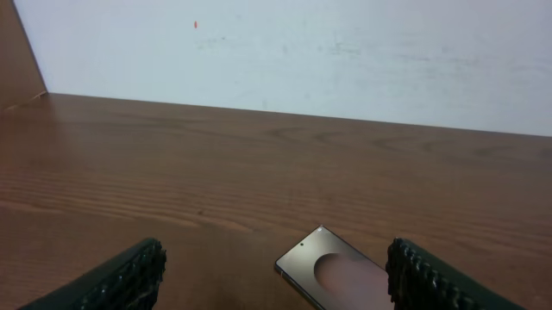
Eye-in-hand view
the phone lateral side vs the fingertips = right
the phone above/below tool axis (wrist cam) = down 14.9 cm
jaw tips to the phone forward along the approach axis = 11.9 cm
